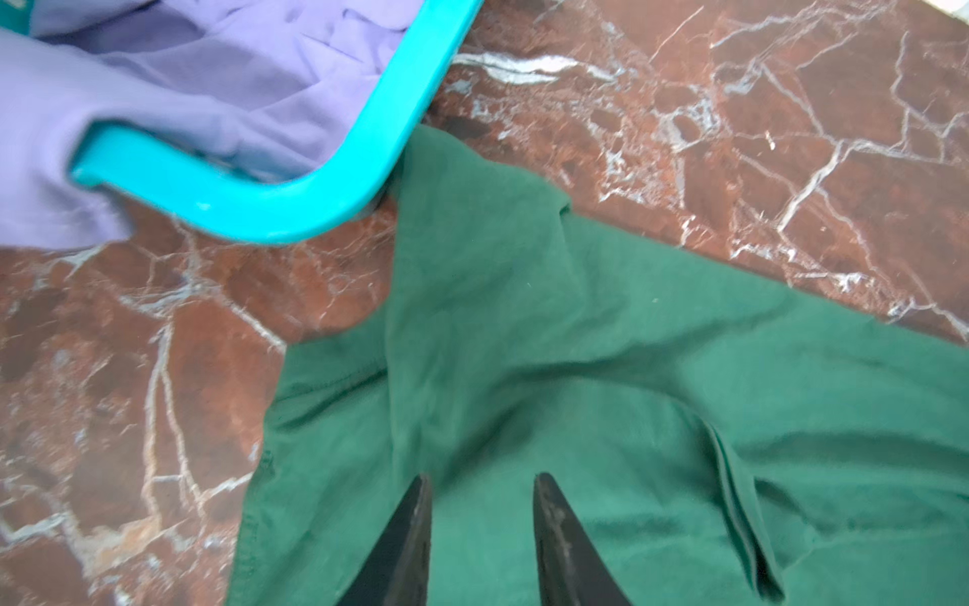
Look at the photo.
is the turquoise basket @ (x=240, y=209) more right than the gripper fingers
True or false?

false

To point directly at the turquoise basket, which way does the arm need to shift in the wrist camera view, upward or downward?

up

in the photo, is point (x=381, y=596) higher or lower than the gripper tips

lower

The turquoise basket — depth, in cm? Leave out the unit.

8.4

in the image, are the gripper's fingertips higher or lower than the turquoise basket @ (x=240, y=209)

lower

